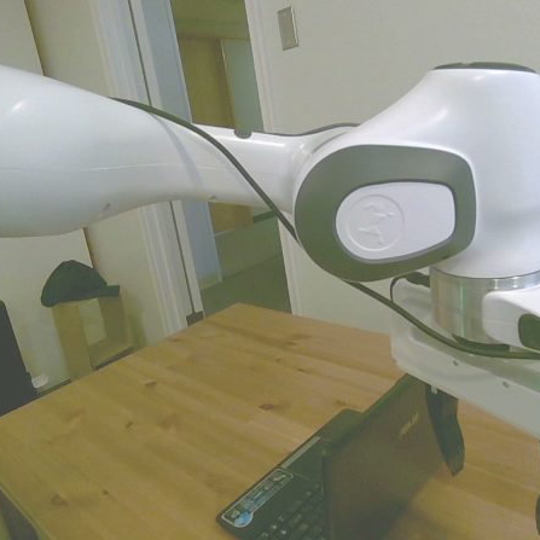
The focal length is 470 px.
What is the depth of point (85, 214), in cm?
30.8
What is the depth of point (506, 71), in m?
0.272
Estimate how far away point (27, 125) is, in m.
0.262
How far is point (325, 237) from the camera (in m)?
0.281
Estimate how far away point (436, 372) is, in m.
0.396
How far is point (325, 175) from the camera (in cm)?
27.5
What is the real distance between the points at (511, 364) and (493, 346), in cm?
2.1
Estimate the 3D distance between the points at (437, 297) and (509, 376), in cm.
7.5
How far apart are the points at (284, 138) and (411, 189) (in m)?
0.162
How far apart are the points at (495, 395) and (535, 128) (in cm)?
19.3
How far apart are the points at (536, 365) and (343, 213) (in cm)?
16.8
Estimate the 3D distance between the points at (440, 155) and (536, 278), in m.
0.105
